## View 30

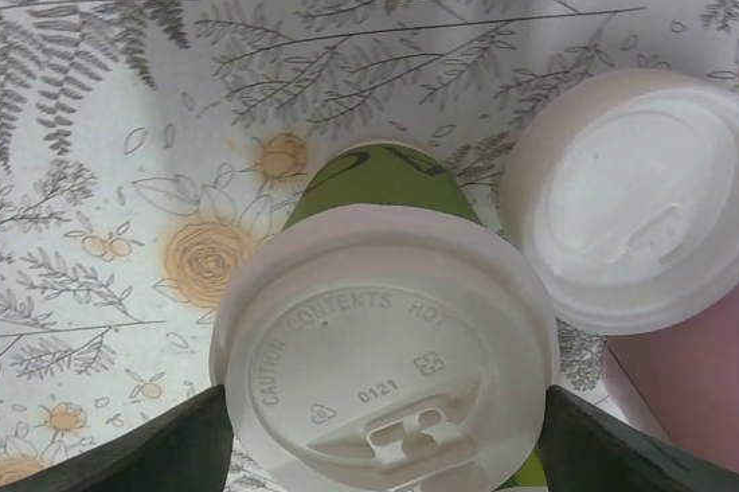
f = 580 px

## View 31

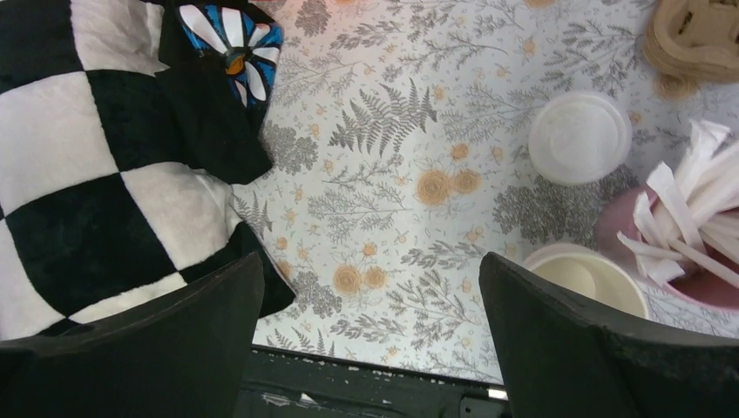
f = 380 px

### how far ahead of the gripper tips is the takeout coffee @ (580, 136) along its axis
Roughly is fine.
22 centimetres

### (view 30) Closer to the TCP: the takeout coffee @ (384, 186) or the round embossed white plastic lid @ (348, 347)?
the round embossed white plastic lid

